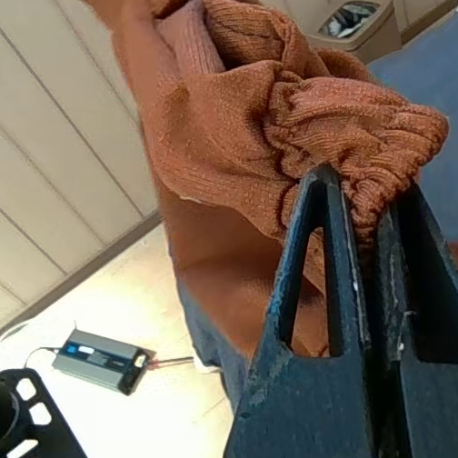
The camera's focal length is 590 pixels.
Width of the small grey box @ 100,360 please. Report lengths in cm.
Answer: About 10.9 cm across.
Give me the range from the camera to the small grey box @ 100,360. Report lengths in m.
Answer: 1.385 m, roughly.
